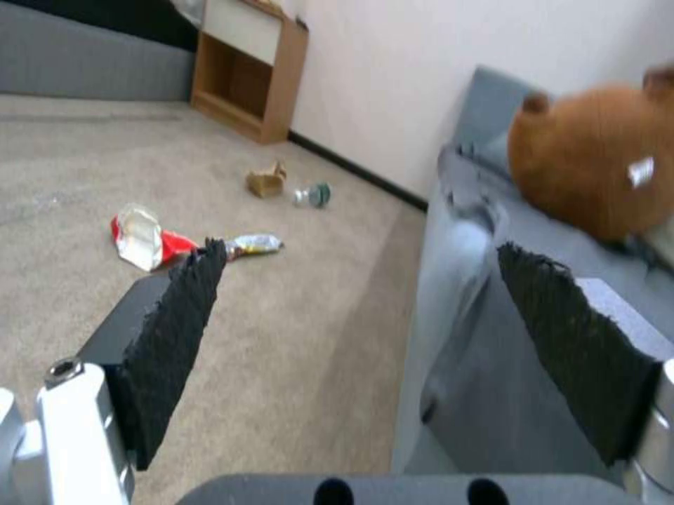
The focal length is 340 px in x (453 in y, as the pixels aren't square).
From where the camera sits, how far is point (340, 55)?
69.55 inches

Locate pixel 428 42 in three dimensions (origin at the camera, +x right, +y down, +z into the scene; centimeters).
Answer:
(44.0, -76.7, 164.6)

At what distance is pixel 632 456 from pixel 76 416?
0.112m

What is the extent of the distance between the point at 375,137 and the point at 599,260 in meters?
1.477

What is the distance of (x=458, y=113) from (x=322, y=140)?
0.709m

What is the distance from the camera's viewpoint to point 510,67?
157.5cm

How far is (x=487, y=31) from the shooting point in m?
1.569

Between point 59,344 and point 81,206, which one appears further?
point 81,206

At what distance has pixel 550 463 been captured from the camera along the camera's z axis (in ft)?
0.979

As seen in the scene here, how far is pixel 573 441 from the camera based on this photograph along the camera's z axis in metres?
0.291

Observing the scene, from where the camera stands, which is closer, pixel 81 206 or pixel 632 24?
pixel 81 206

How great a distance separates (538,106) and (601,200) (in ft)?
0.503

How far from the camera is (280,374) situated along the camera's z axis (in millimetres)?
572

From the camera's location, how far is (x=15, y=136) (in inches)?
32.72

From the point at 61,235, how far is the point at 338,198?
3.149 ft

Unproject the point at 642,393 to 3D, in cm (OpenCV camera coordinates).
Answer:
(6.5, 2.2, 7.2)

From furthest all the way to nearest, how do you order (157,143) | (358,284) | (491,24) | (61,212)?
(491,24)
(157,143)
(358,284)
(61,212)

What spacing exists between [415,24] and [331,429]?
5.159 ft

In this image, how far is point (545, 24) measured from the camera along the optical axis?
1504mm

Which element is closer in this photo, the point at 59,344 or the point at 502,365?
the point at 502,365

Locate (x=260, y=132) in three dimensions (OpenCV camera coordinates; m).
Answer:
(-0.362, -0.429, 1.609)

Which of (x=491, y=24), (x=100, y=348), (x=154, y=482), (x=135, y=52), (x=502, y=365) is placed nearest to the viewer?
(x=100, y=348)

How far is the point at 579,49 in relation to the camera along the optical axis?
1486 mm
